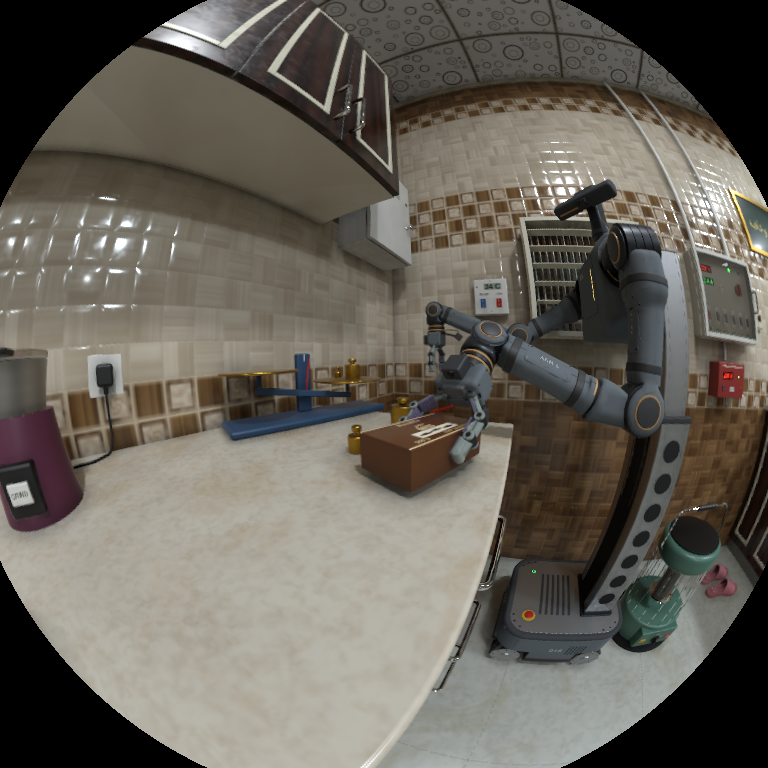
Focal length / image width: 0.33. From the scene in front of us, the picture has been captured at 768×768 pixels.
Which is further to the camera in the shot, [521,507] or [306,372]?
[521,507]

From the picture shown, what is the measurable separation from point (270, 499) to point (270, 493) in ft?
0.048

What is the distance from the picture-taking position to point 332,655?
0.079 m

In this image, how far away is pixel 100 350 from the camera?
0.266 m

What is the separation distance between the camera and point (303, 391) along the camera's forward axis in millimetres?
605

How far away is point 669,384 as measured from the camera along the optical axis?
32.4 centimetres

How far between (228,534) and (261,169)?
740 millimetres

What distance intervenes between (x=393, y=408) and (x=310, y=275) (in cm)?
54.1

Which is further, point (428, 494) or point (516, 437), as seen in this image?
point (516, 437)

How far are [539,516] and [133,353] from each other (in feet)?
5.202

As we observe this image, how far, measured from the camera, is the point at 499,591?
2.718 feet

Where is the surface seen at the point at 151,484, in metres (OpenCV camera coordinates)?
(-0.315, 0.136, 0.223)

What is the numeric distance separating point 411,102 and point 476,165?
88.8cm

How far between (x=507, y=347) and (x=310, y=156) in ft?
2.009

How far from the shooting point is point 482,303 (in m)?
1.002

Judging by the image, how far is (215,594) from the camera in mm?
105

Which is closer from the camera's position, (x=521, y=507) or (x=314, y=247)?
(x=314, y=247)

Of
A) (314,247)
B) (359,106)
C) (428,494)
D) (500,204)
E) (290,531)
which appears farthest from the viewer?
(500,204)

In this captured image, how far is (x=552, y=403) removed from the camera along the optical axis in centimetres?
92.7

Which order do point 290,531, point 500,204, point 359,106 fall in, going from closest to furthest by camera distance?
1. point 290,531
2. point 359,106
3. point 500,204

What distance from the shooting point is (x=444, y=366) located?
368 mm

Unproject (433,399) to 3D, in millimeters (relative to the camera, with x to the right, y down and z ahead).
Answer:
(77, 24, 393)

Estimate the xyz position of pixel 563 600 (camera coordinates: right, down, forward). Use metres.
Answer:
(0.628, 0.757, 0.496)
